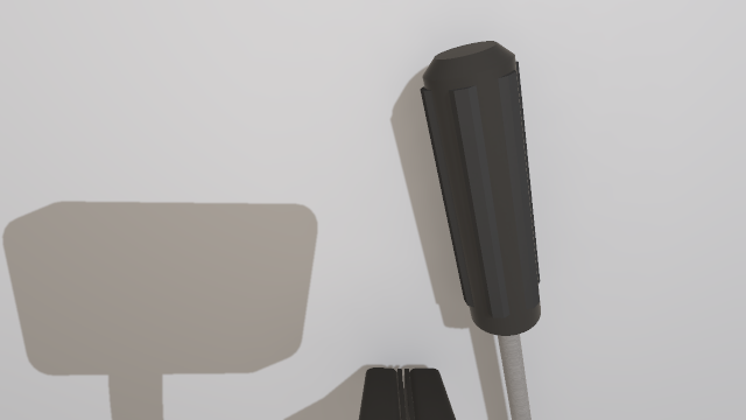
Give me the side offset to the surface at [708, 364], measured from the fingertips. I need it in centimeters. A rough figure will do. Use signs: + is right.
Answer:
10
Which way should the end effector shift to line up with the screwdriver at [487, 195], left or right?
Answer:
right
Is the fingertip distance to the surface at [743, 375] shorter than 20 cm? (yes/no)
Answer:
yes
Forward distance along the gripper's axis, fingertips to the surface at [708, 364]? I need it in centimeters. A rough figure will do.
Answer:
1
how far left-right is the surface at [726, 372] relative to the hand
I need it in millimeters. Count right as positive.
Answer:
112
